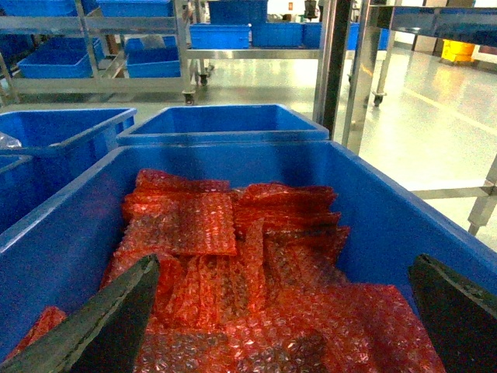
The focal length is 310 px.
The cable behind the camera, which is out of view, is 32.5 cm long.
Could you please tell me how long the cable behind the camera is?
The cable behind the camera is 32.5 cm long.
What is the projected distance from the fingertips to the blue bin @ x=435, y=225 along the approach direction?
Approximately 126 millimetres
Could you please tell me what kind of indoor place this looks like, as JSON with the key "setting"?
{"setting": "warehouse or workshop"}
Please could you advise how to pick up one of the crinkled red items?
Pinch a raised fold gently
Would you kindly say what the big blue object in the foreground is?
An open plastic bin
